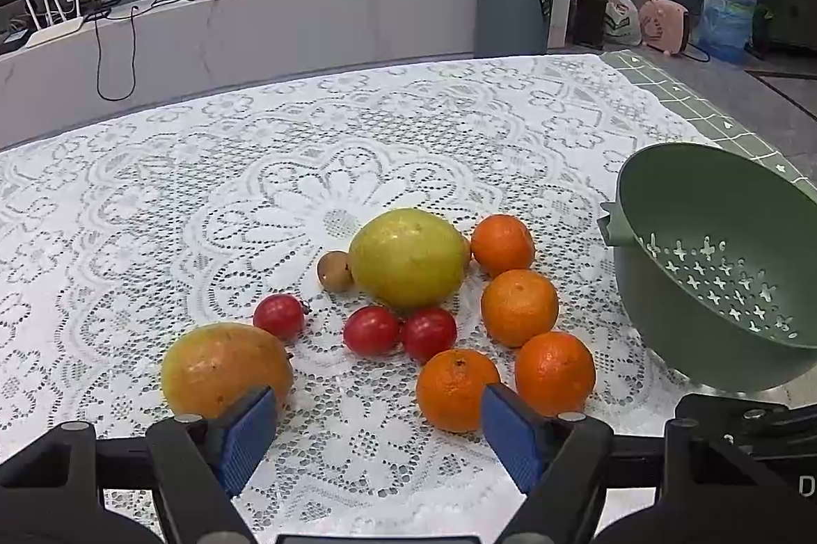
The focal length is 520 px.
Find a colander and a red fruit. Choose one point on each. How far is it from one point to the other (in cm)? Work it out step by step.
Colander: at (736, 275), depth ~ 34.3 cm
Red fruit: at (431, 329), depth ~ 29.0 cm
Gap in the image plane ~ 25.8 cm
Depth gap = 34.3 - 29.0 = 5.3 cm
Straight-line distance = sqrt(gap in the image plane**2 + depth gap**2) = sqrt(25.8**2 + 5.3**2) = 26.3 cm
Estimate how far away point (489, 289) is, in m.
0.30
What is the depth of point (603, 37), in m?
1.86
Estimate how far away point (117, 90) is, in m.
1.42
